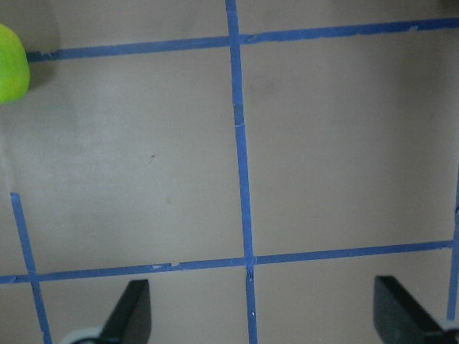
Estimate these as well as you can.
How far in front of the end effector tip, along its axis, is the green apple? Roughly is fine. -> about 6 inches
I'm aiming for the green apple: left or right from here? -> left
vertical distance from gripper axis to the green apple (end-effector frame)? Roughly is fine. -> up by 5 inches
